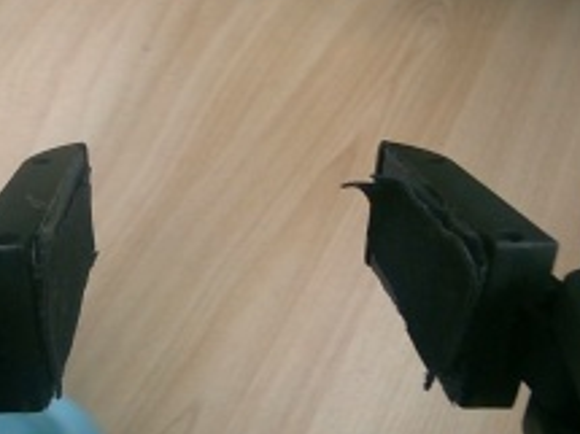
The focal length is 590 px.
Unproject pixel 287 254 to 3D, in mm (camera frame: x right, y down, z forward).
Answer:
(-2, 17, 262)

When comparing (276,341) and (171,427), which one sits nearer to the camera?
(171,427)

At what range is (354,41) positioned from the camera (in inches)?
12.69

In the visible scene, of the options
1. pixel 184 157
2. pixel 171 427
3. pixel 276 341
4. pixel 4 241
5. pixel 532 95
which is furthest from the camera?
pixel 532 95

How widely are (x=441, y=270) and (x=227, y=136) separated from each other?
0.201m

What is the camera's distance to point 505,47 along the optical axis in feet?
1.149

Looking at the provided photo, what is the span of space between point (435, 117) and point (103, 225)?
17.8 centimetres

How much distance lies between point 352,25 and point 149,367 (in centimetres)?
21.2

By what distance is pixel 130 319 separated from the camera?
231mm

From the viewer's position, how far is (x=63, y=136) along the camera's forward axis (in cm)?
25.4

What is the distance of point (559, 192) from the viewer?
317 millimetres

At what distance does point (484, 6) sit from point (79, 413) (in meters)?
0.311

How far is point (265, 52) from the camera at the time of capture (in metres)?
0.303

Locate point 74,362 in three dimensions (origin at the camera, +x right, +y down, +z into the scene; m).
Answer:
(-0.084, 0.057, 0.218)

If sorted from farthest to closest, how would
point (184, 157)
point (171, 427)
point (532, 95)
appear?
1. point (532, 95)
2. point (184, 157)
3. point (171, 427)

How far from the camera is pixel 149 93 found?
0.275 metres

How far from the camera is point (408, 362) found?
0.258 m

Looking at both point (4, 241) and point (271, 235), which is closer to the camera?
point (4, 241)

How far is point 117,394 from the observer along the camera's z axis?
21.8cm

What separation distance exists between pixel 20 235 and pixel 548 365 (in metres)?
0.069

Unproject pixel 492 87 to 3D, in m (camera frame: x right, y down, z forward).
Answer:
(0.107, -0.070, 0.334)

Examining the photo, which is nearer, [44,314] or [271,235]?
[44,314]
